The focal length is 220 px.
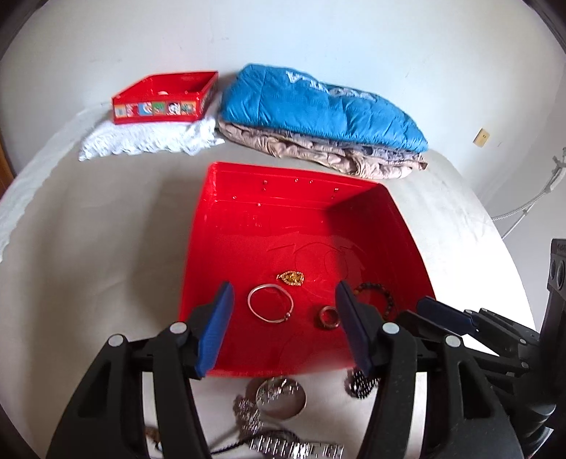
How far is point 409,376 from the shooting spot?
48mm

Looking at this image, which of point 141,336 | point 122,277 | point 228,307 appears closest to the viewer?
point 228,307

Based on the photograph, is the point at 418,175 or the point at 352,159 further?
the point at 418,175

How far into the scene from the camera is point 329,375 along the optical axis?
0.19 meters

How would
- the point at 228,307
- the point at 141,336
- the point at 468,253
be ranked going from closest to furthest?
the point at 228,307, the point at 141,336, the point at 468,253

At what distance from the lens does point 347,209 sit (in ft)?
1.13

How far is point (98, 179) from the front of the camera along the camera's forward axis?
0.29 m

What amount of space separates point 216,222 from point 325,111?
30.0 cm

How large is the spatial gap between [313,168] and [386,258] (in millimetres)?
213

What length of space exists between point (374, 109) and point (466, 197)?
0.44 m

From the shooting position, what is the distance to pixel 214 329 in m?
0.08

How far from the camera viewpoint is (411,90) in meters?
0.57

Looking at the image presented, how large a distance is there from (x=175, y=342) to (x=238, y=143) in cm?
41.5

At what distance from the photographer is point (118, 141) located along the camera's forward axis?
33.2 cm

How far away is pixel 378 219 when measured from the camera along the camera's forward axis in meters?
0.31

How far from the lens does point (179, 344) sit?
0.216ft

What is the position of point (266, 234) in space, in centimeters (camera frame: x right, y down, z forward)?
(-2.1, 0.7, 29.0)

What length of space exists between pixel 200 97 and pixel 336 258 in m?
0.41

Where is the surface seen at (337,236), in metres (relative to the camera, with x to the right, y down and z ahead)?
(0.077, 0.010, 0.313)

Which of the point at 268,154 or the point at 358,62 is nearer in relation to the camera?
the point at 268,154

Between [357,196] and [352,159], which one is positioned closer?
[357,196]

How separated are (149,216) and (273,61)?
55.4 centimetres

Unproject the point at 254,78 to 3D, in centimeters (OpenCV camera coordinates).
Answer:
(-6.2, -32.3, 39.4)
